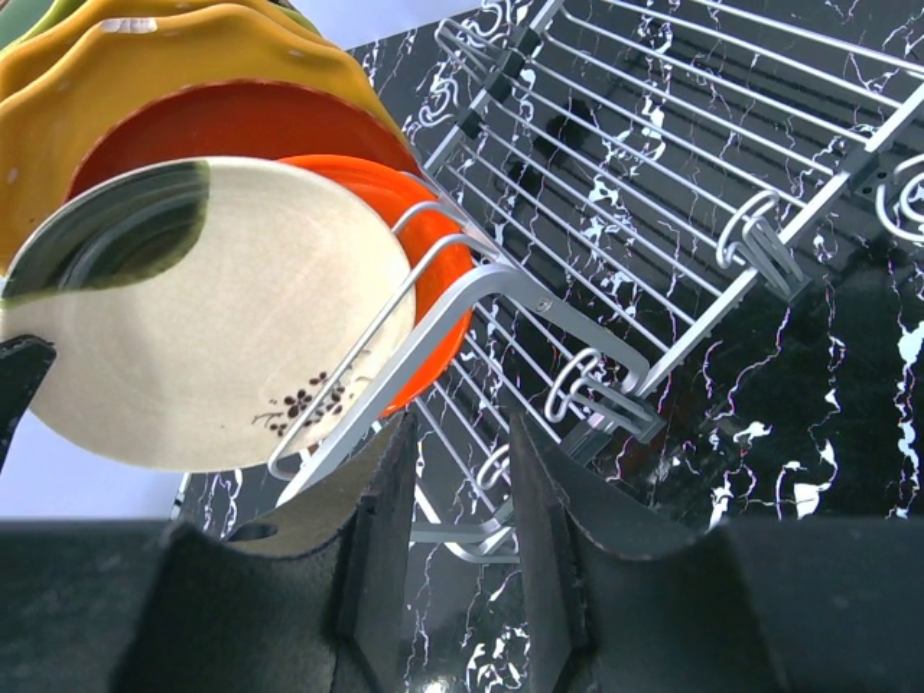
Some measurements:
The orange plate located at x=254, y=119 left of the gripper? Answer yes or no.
yes
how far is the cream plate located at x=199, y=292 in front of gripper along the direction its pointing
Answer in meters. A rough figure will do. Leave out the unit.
0.08
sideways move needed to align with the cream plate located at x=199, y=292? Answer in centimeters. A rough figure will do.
10 left
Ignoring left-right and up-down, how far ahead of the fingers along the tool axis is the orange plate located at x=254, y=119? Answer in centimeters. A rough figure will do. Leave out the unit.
15
